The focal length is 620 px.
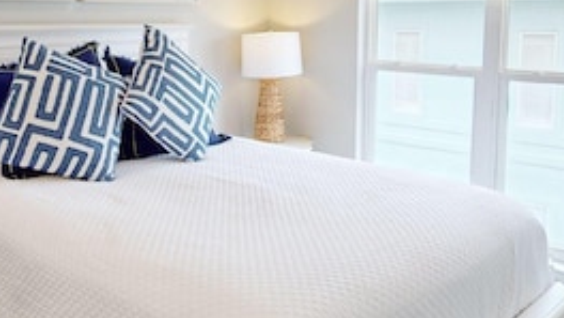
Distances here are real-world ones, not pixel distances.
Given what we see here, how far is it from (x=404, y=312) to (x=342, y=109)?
7.73ft

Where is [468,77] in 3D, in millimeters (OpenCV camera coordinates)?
(1001, -451, 3383)

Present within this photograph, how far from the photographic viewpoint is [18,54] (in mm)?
2760

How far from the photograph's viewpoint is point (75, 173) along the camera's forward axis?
2283 millimetres

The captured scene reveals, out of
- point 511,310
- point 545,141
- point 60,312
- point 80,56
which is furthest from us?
point 545,141

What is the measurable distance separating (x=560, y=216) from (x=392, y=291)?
202 centimetres

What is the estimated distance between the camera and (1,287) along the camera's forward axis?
196 centimetres

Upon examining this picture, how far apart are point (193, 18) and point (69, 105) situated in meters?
1.49

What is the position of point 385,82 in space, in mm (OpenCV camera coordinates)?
(617, -476, 3747)

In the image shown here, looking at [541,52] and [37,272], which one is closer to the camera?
[37,272]

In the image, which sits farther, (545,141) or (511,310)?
(545,141)

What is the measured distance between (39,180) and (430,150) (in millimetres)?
2226

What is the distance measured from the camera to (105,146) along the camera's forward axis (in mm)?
2348

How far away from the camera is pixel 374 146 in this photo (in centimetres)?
385

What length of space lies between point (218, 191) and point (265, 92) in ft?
5.53

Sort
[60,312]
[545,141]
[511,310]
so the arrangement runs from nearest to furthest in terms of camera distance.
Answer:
[60,312] → [511,310] → [545,141]

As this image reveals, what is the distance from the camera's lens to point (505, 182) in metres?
3.36

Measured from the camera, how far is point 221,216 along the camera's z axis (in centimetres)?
193

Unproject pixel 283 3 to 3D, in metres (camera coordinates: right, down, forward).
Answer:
(0.00, -1.03, 3.99)

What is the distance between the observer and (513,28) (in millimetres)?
3175

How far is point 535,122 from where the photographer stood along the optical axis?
322 cm

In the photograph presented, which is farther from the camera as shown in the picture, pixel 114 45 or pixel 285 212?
pixel 114 45

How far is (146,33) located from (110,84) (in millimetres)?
412
